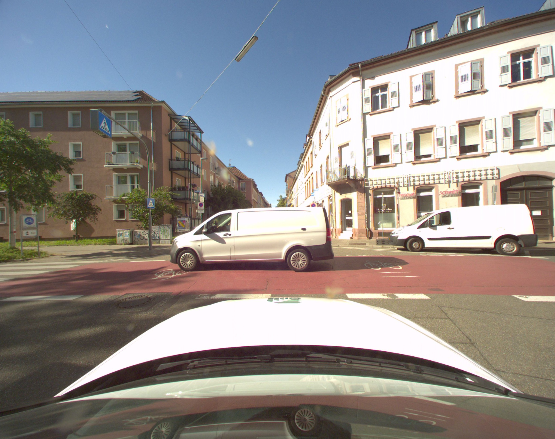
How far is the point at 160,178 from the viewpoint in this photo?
18.7 metres

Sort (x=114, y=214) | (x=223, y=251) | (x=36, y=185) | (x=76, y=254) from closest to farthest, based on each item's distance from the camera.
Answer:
(x=223, y=251) < (x=76, y=254) < (x=36, y=185) < (x=114, y=214)

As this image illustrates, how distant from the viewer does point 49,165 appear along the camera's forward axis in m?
10.2

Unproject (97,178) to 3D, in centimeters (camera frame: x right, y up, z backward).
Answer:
(-1646, 347, -1860)

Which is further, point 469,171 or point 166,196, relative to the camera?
point 166,196

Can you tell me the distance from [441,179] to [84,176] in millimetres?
28266

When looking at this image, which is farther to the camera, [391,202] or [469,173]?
[391,202]

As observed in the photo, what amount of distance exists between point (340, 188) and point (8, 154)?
18.5 meters

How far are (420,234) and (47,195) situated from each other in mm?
19818

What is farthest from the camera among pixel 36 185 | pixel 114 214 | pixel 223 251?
pixel 114 214

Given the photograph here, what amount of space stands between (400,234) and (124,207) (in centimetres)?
2152

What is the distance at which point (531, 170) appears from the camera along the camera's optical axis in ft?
37.8

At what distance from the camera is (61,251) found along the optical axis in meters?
12.5

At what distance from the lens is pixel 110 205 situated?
18.6m

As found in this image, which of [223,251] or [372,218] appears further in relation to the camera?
[372,218]

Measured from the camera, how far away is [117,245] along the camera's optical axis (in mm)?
14477

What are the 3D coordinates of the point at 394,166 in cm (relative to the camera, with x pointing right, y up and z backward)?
(761, 347, -1402)

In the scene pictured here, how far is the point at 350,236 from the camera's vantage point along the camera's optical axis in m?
15.2

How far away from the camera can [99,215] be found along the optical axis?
18549 millimetres

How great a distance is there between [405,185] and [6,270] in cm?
1950

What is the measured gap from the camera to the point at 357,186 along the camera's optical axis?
14819 millimetres

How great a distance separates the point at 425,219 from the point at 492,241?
229 centimetres

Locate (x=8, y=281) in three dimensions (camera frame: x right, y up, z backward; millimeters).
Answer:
(-7555, -1715, -5752)
